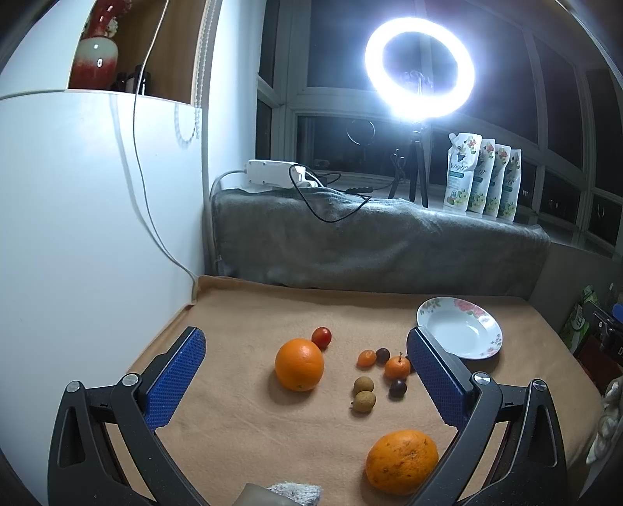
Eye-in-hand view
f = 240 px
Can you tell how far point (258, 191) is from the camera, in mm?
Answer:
484 mm
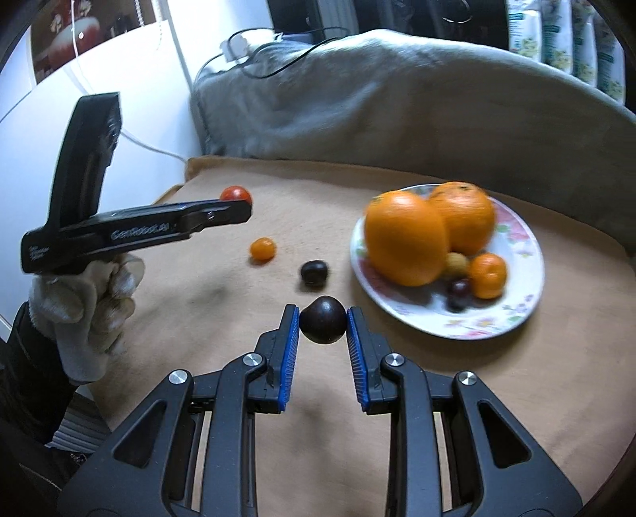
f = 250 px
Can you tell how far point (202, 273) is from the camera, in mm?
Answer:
262 mm
